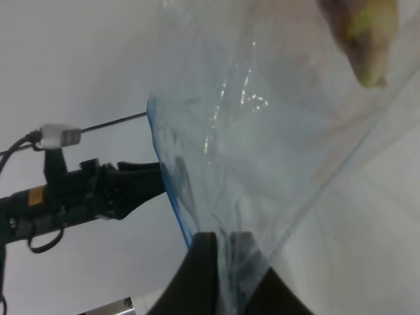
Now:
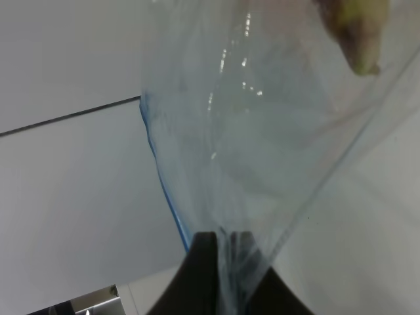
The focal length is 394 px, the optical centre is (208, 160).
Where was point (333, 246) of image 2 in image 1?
[350, 260]
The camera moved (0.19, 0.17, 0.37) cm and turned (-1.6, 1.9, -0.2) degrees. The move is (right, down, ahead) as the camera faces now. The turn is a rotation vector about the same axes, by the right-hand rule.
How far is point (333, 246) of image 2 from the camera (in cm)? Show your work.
In image 1: (350, 260)
Lens distortion: small
With the camera's turn undone = (350, 260) rotated by (1.6, -1.9, 0.2) degrees = (334, 248)
Parallax in y = 248 - 246 = 2 px, too small to triangulate
Depth ≈ 35.4 cm
